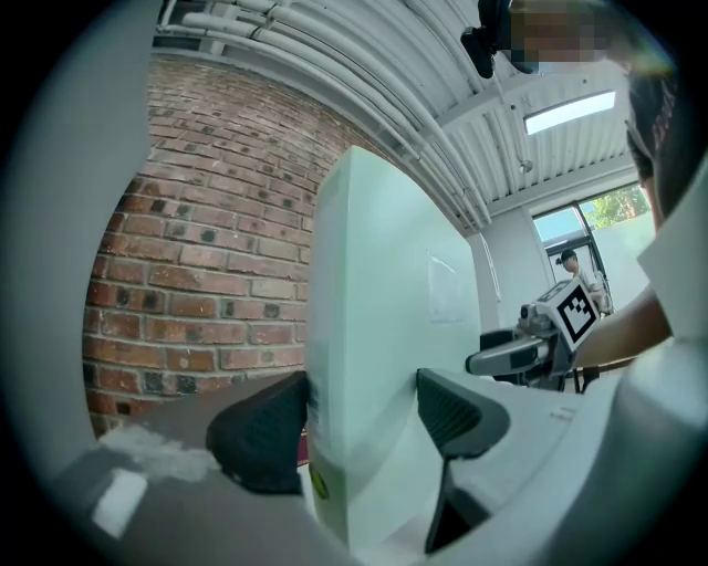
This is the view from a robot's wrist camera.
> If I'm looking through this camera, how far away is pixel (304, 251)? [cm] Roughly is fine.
50
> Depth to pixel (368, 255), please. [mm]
77
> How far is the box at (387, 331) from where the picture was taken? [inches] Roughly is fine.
3
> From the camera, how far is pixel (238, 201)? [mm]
382
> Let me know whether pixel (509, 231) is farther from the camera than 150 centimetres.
Yes.
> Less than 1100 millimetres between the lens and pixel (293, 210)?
Yes.
